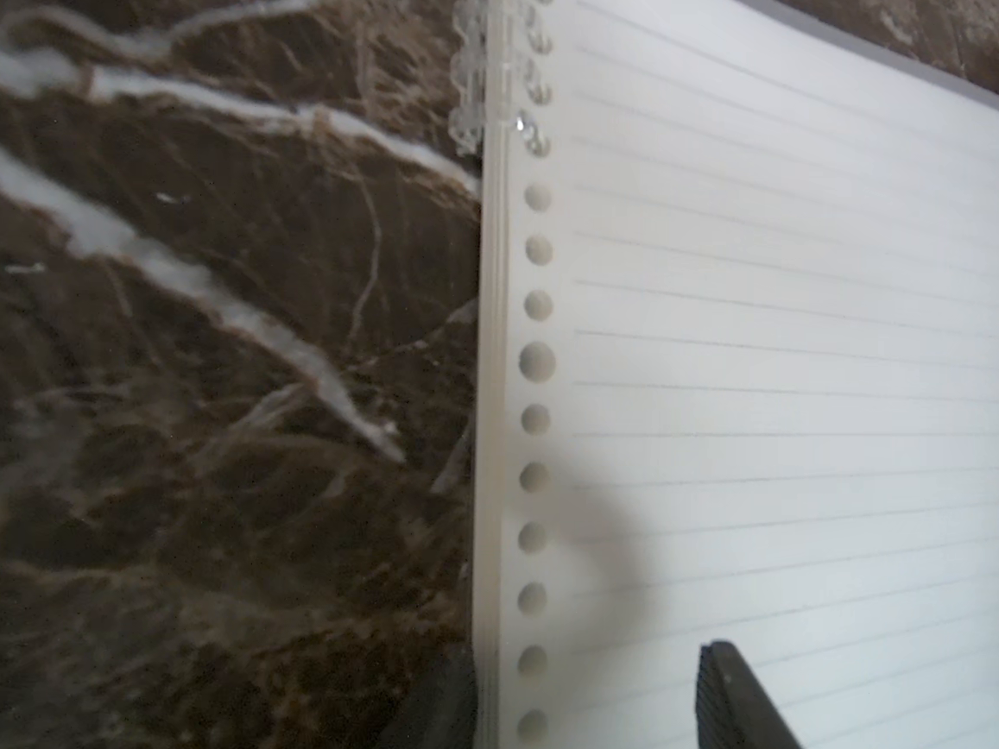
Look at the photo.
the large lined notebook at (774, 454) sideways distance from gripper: 4.3 cm right
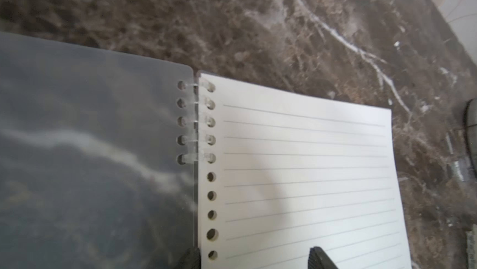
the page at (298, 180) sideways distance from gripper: 3.2 cm right
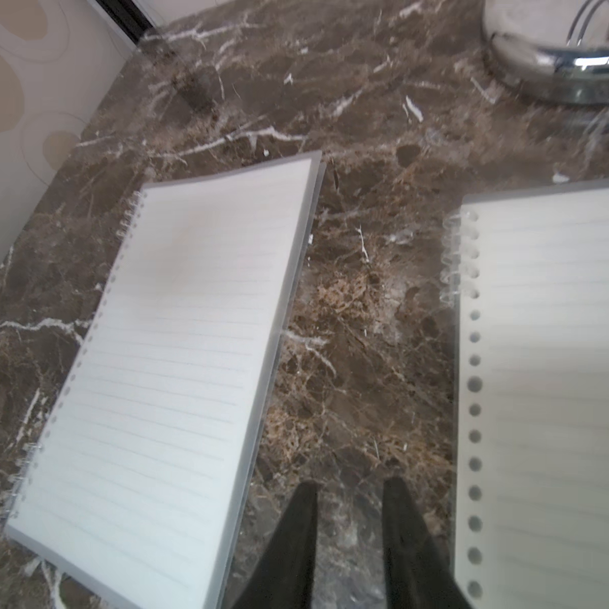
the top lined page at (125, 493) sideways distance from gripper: 13.4 cm left
